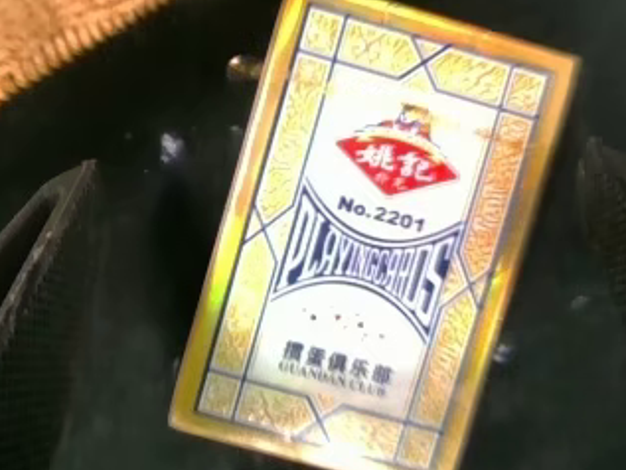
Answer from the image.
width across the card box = 0.059 metres.
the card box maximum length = 0.092 metres.
